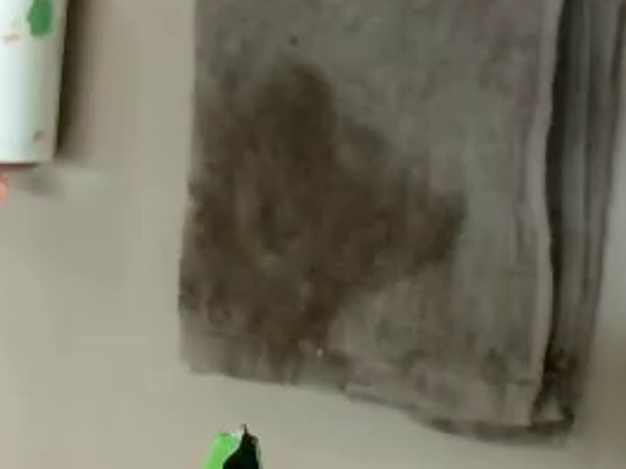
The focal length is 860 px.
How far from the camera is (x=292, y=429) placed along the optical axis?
0.326 meters

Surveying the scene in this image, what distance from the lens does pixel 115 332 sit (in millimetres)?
370

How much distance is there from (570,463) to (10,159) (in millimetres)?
244

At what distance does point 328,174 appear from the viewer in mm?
299

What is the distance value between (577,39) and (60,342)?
26.4cm

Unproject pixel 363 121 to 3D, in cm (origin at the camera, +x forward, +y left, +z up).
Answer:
(29.1, -1.7, 3.8)

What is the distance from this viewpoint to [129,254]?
0.362m

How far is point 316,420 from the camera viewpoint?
321mm

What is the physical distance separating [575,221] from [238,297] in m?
0.126

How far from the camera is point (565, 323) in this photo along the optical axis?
10.45 inches

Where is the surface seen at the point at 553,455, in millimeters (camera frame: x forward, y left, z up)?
(275, -80, -74)

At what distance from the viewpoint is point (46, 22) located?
344mm

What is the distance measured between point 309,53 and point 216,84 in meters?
0.040

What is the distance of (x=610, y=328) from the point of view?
0.264 metres

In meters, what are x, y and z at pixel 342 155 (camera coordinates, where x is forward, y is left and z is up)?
(0.295, -0.010, 0.027)

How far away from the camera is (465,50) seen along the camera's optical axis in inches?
10.37
